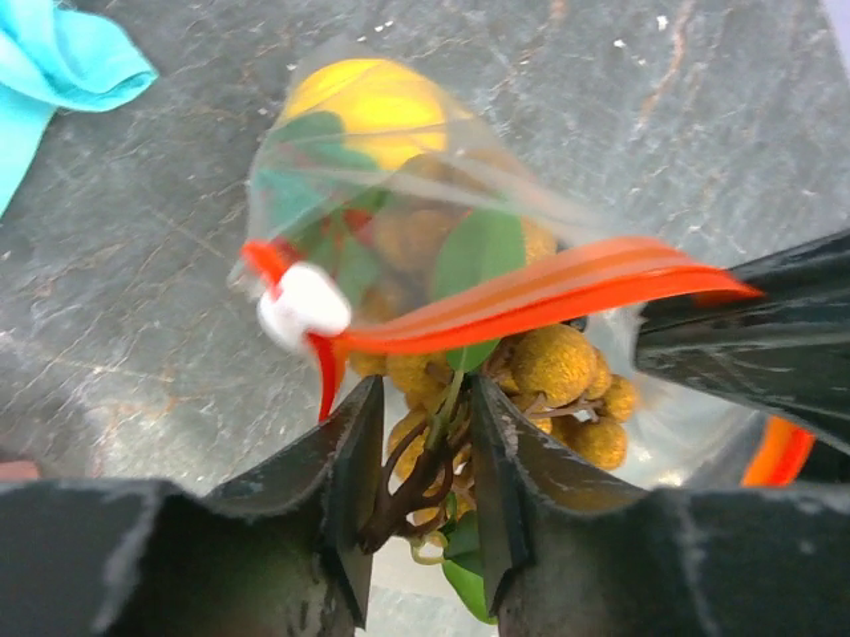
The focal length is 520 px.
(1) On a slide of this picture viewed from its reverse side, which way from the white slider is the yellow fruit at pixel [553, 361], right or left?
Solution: left
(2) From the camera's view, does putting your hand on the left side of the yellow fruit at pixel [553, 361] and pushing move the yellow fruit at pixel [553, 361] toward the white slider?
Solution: no
